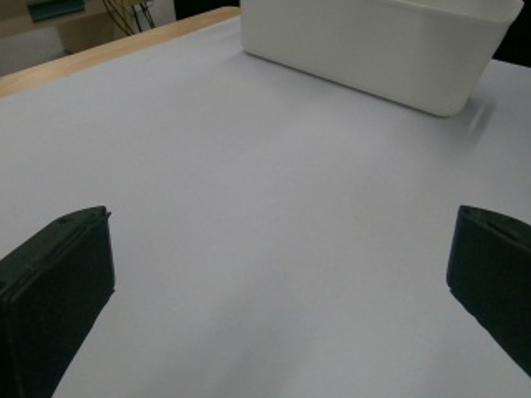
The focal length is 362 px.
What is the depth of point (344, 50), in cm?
37.1
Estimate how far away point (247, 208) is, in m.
0.254
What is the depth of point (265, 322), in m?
0.192
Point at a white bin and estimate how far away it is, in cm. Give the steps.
Position in the image: (378, 50)
Endpoints: (259, 57), (492, 57)
Size in pixels = 492 − 259 = 233 px
Physical size ≈ 24.0 cm
Distance = focal length × physical size ÷ size in pixels = 362 × 24.0 ÷ 233 = 37.3 cm
